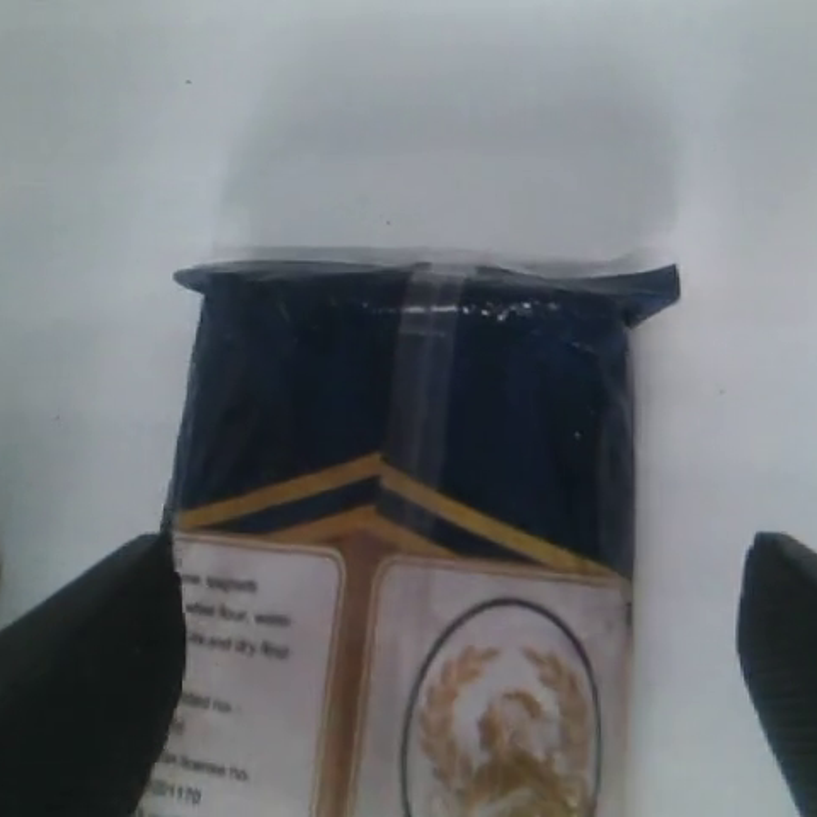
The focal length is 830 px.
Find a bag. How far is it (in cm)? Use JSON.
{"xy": [399, 509], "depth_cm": 14.1}
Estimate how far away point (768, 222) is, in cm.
17.9
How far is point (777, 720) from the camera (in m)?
0.11
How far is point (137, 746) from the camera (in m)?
0.10
